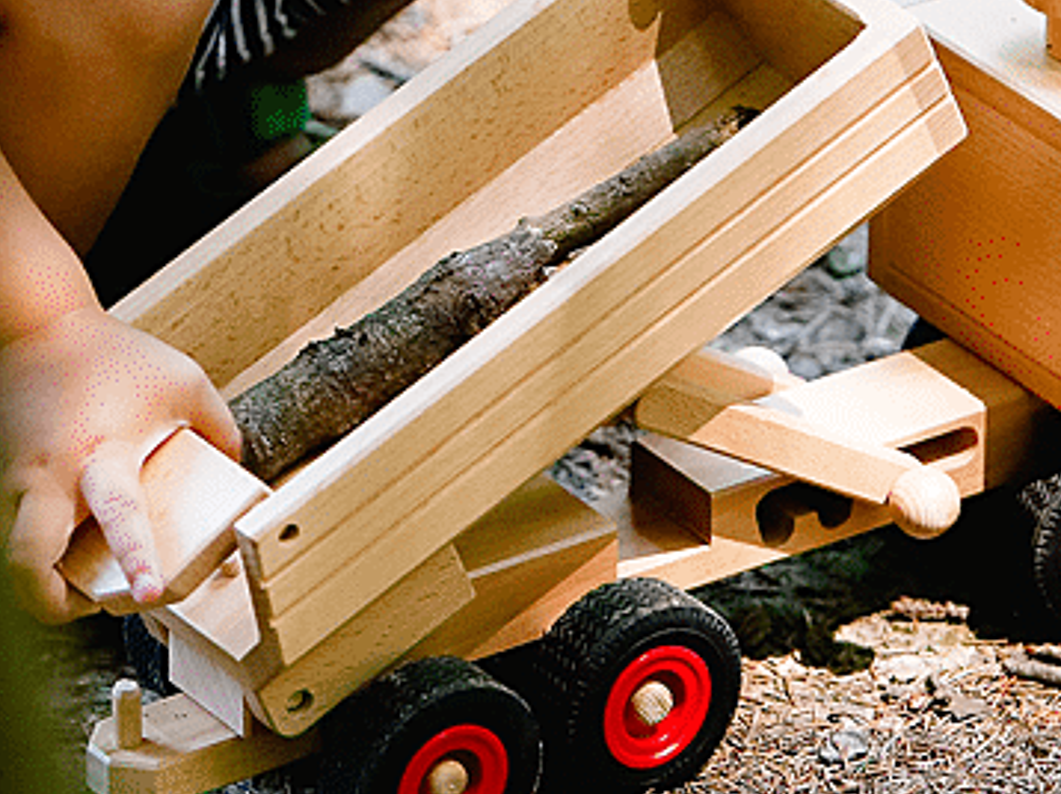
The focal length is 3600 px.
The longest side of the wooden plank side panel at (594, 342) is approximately 25.6cm.
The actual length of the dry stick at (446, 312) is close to 19.4cm.
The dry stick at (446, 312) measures 2.5cm across.
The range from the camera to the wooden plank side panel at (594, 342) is 109.6cm.
